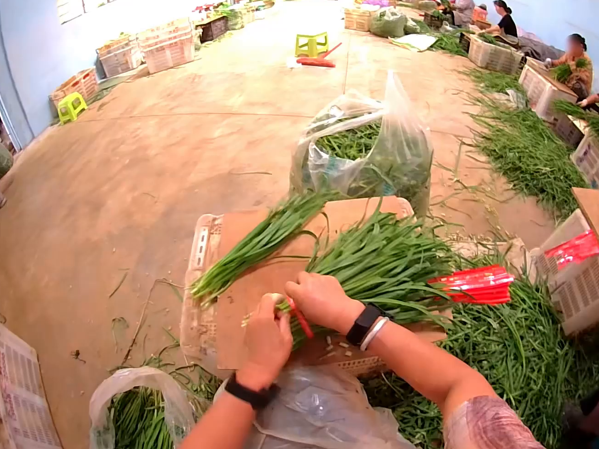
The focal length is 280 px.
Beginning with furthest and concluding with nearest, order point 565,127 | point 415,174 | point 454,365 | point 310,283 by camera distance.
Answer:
point 565,127, point 415,174, point 310,283, point 454,365

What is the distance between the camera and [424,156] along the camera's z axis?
772 millimetres

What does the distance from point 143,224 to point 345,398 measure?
1.118 metres

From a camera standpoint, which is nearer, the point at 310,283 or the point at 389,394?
the point at 310,283

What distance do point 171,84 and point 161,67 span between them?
0.528 m

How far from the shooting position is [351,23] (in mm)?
3135

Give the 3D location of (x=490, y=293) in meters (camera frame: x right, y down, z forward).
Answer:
(0.411, 0.163, 0.500)

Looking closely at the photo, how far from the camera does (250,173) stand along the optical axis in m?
1.365

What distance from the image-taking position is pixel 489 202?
1152 millimetres

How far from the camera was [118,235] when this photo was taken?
109.9cm

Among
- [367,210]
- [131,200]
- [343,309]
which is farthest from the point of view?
[131,200]

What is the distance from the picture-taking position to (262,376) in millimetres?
344

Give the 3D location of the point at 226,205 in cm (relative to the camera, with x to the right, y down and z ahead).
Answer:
(-32.5, -8.0, 121.7)

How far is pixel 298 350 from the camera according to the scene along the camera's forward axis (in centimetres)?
47.5

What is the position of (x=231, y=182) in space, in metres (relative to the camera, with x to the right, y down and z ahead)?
(-0.331, -0.196, 1.319)

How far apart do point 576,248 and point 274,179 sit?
130.0 centimetres

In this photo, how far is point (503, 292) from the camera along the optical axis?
49.5 centimetres

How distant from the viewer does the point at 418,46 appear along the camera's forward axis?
106.73 inches

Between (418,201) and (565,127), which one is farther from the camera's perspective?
(565,127)

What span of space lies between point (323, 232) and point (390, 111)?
1.338ft

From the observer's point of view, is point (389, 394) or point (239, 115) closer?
point (389, 394)

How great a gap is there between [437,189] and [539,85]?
187.3cm

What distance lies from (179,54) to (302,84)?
159.0 cm
